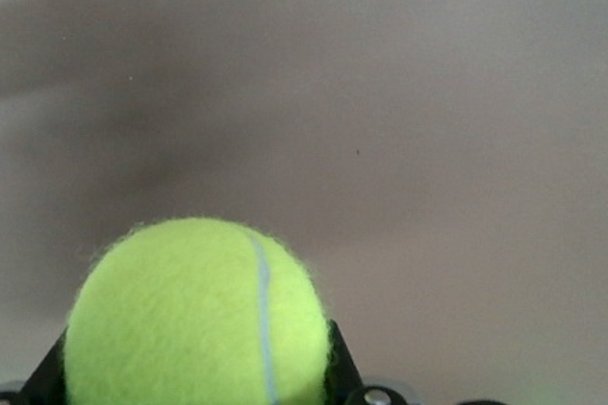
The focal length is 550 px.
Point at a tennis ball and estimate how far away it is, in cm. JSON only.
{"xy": [196, 349], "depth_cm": 10.5}
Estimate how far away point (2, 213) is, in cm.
48.5
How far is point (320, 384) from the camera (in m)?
0.119
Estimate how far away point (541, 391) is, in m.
0.493
